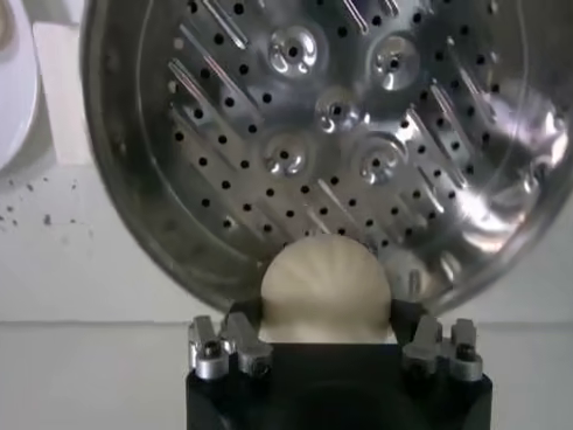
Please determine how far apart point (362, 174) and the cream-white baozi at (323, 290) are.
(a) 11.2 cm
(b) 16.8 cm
(a)
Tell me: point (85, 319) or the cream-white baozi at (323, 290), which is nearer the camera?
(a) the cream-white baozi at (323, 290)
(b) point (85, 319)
(a)
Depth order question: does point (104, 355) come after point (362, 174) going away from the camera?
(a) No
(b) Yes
(b)
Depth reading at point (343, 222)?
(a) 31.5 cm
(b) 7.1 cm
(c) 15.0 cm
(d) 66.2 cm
(a)
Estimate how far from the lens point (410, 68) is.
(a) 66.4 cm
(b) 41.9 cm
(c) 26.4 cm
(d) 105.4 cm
(c)
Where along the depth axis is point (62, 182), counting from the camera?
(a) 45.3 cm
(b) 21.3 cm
(a)
